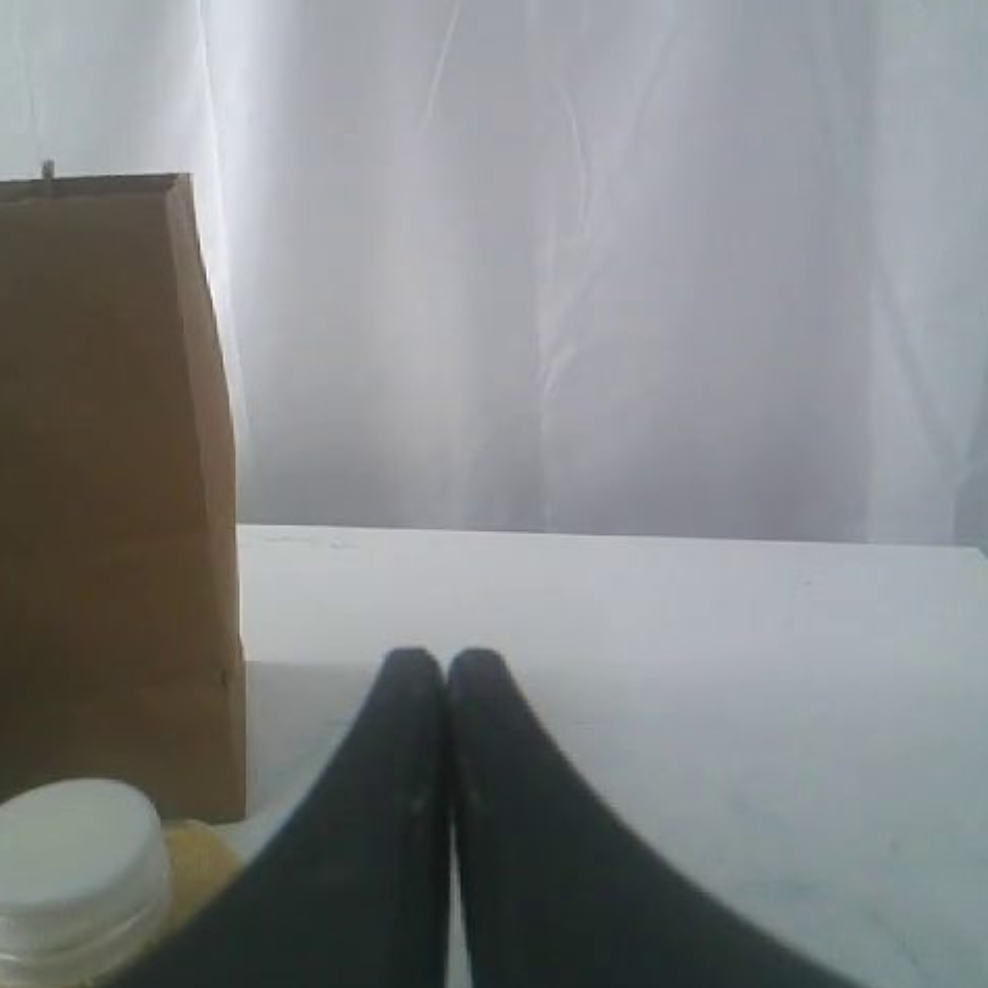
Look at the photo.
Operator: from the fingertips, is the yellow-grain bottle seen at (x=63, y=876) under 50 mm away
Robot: No.
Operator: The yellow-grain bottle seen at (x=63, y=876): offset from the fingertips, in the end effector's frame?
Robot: Left: 70 mm, down: 71 mm and forward: 59 mm.
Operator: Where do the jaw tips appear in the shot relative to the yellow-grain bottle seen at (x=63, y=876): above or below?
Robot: Above.
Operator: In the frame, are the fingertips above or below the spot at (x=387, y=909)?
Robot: Above.
